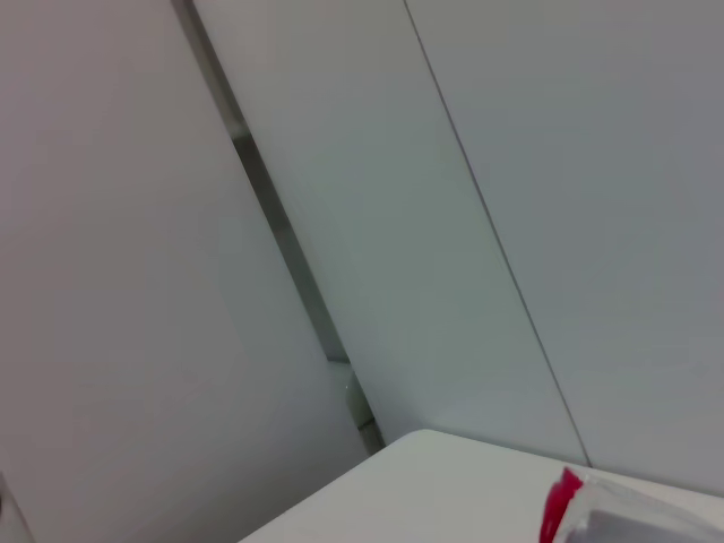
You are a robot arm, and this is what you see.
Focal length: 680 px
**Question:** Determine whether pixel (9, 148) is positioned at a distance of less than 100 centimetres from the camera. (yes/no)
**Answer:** Yes

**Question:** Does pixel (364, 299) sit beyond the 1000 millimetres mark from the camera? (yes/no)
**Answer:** No

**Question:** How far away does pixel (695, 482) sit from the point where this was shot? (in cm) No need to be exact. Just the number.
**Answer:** 47

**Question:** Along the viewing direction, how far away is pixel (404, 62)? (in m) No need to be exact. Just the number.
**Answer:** 0.52

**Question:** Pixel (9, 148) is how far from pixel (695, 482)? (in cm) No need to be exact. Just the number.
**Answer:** 66

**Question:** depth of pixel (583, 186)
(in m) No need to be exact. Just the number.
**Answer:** 0.43

